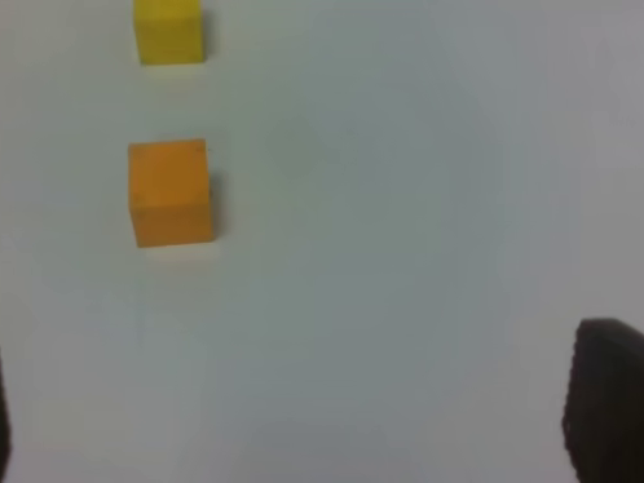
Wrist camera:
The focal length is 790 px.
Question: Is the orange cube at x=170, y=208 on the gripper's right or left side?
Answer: left

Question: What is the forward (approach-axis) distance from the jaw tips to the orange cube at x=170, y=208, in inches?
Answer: 9.8

